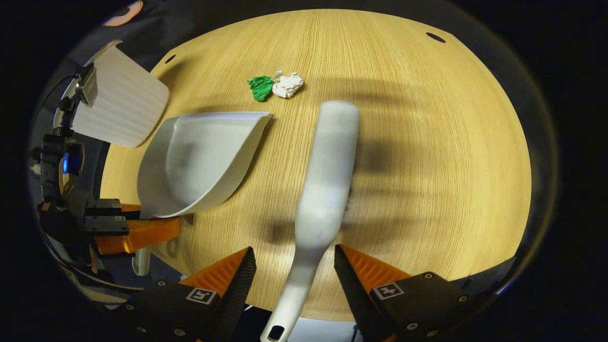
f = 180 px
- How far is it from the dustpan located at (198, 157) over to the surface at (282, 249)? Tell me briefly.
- About 172 millimeters, straight-line.
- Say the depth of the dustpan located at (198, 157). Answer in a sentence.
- It's roughly 208 millimeters from the lens.
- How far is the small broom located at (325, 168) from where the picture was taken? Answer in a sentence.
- It's about 123 millimeters away.
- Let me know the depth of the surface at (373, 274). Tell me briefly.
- About 90 millimeters.
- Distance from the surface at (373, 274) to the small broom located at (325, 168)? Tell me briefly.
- Roughly 90 millimeters in a straight line.
